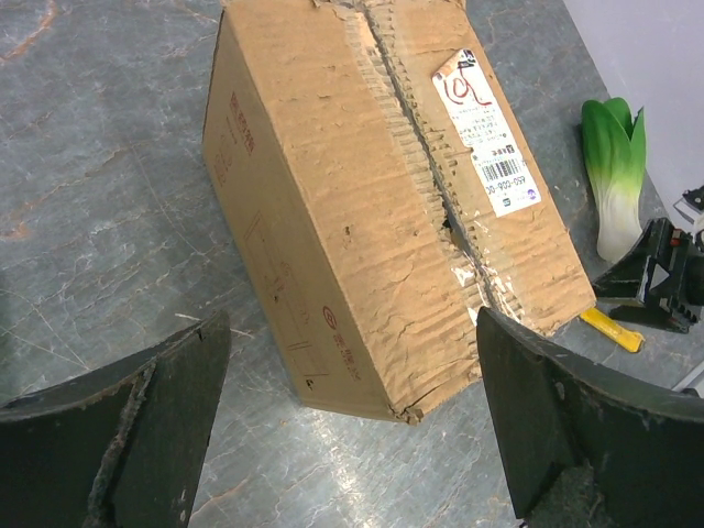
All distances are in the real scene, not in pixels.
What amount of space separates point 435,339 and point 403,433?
0.708 ft

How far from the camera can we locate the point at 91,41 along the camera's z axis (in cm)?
39.3

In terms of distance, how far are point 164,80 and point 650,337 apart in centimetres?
69.8

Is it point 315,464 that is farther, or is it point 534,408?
point 315,464

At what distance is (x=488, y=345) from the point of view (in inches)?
5.34

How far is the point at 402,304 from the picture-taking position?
0.242 m

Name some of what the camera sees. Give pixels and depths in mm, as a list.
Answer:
- box (385, 210): 251 mm

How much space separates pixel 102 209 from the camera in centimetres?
36.2

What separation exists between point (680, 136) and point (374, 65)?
66.4 cm

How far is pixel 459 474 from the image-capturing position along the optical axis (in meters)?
0.436

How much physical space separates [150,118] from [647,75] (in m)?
0.759

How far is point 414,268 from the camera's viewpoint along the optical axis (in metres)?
0.250

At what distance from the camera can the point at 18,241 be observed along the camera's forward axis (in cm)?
33.2

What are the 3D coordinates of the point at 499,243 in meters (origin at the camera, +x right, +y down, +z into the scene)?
(0.093, -0.014, 0.285)

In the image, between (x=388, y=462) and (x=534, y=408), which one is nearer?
(x=534, y=408)

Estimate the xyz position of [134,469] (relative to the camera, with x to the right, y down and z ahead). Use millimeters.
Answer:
(-45, 41, 85)

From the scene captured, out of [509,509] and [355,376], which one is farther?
[509,509]

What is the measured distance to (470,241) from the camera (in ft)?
0.904
